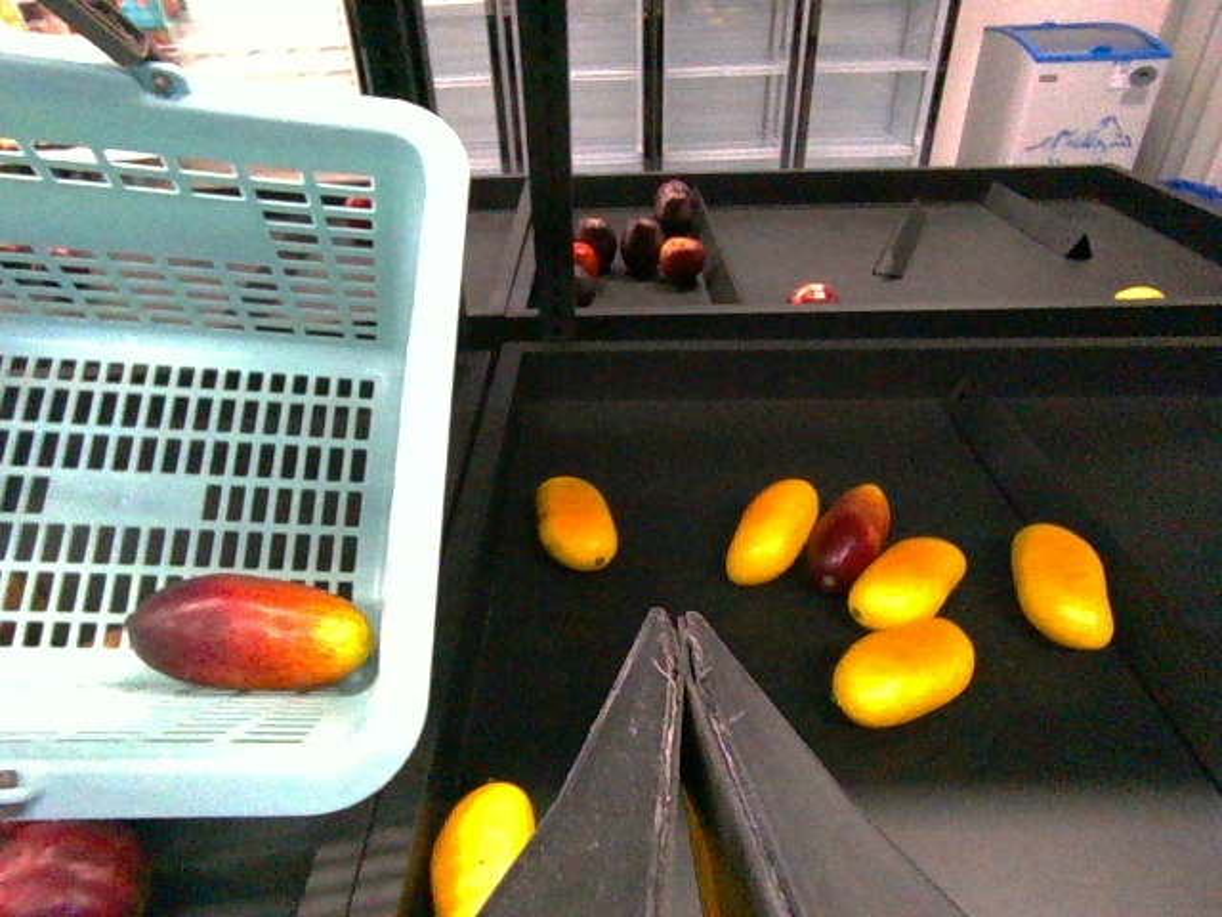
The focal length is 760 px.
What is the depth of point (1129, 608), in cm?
59.8
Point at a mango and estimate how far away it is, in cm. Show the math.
Pixel: (243, 631)
Edges: (248, 689), (251, 576)
Size in pixels = √((251 − 248)² + (689 − 576)²) = 113 px
Physical size ≈ 5.5 cm
Depth = focal length × physical size / size in pixels = 760 × 5.5 / 113 = 37.0 cm
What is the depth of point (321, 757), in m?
0.250
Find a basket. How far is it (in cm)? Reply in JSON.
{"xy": [231, 258], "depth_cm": 39.3}
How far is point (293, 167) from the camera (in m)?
0.334
